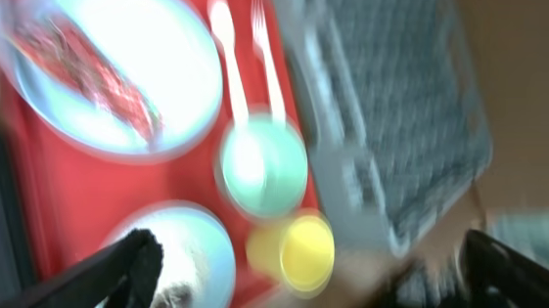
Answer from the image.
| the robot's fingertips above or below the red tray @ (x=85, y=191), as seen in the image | below |
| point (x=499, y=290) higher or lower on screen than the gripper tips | lower |
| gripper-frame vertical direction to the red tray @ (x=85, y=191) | down |
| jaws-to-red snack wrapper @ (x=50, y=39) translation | 21.9 centimetres left, 2.7 centimetres up, 20.0 centimetres forward |
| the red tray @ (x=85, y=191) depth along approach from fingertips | 15.4 centimetres |
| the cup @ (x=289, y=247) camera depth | 35.1 centimetres |
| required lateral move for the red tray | left |
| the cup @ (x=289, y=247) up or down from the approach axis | down |
